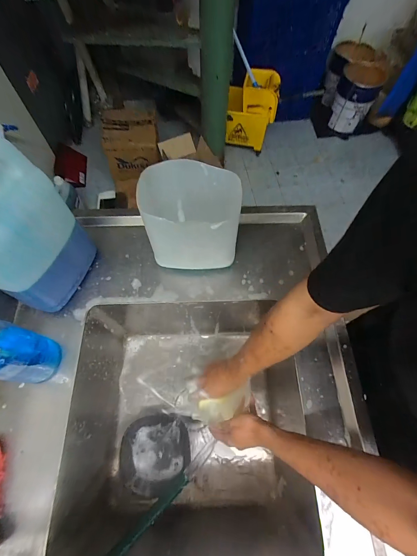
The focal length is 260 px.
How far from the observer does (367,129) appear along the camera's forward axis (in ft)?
7.06

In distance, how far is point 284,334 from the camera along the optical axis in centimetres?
44.2

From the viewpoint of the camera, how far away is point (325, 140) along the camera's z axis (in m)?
2.17

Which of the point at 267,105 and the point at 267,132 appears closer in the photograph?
the point at 267,105

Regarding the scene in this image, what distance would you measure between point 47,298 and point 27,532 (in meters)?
0.40

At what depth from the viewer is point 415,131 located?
202.8 centimetres

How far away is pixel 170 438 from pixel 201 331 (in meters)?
0.31

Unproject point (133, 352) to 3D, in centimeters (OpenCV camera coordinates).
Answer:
(-24.2, 24.0, 85.3)

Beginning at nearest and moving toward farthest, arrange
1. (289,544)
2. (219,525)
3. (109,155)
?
(289,544) < (219,525) < (109,155)

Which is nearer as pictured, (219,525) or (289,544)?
(289,544)

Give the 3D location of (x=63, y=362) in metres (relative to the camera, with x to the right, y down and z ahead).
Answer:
(-0.317, 0.186, 0.579)

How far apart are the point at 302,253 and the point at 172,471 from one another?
2.228 feet

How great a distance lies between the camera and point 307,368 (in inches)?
21.72

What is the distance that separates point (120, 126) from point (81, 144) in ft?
1.92

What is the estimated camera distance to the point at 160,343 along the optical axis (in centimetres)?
86.6

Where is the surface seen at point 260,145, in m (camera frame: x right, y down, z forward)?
(0.402, -1.025, 2.046)

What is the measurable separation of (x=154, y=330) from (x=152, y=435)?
11.78 inches

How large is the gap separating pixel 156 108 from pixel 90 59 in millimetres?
572

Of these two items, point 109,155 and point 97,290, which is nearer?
point 97,290

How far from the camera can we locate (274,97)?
178.4 centimetres

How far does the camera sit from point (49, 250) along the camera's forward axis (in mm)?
477

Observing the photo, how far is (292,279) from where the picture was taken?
647mm

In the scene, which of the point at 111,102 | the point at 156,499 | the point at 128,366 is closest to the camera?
the point at 156,499
